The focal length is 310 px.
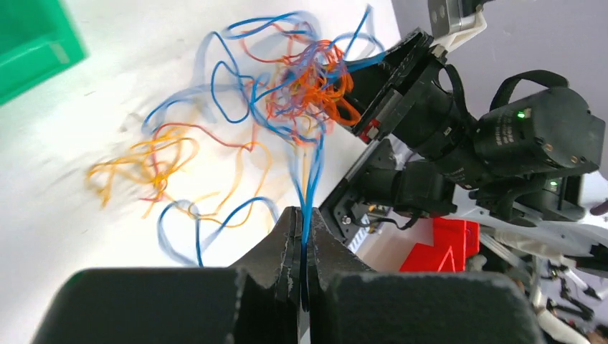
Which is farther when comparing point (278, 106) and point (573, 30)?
point (573, 30)

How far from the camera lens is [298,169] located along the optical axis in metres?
0.425

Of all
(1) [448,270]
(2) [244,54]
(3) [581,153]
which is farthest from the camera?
(1) [448,270]

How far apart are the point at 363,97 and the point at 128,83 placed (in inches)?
8.12

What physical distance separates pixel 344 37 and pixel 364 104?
0.246 metres

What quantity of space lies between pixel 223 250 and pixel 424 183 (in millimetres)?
293

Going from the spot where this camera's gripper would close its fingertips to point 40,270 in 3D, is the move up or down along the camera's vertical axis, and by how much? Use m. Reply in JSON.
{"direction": "down", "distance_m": 0.054}

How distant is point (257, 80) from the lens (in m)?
0.362

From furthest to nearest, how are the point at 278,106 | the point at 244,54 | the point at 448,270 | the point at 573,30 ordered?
the point at 448,270 → the point at 573,30 → the point at 278,106 → the point at 244,54

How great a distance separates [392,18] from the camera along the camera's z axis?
55.9 centimetres

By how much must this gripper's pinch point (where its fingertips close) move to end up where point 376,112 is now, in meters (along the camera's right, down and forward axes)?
(0.061, -0.073, 0.112)

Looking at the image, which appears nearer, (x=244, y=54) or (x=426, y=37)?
(x=426, y=37)

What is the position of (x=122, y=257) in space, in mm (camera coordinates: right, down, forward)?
(-165, 74, 276)

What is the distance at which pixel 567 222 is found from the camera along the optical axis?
0.313 metres

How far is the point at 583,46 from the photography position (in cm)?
48.8

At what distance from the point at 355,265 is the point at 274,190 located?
0.327 meters

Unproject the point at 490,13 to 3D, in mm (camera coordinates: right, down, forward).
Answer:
(320, -281, 521)

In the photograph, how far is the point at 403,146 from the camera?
0.642 m

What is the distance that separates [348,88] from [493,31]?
0.436 m

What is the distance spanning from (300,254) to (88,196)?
24.5 centimetres

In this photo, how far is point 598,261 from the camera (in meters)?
0.375

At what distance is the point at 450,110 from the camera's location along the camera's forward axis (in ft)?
0.860

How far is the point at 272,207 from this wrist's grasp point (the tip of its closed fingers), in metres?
0.253

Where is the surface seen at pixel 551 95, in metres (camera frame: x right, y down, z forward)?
(0.177, -0.058, 0.216)

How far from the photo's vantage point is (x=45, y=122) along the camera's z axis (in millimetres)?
229

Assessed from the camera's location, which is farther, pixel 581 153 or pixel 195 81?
pixel 195 81

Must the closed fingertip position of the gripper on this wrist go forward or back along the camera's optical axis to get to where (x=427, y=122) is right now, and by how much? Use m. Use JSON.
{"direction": "forward", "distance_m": 0.115}
